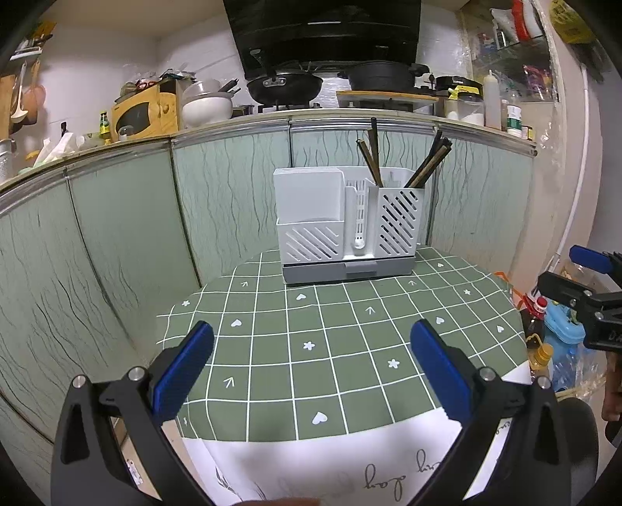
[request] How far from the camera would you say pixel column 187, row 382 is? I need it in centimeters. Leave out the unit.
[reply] 7.7
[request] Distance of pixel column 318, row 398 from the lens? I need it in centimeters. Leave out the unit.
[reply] 22.3
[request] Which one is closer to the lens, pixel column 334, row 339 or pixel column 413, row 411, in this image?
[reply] pixel column 413, row 411
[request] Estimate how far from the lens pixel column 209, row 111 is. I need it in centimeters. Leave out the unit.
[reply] 63.7
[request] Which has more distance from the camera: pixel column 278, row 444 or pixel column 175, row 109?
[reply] pixel column 175, row 109
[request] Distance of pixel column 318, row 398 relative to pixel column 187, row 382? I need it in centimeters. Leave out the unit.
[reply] 18.5
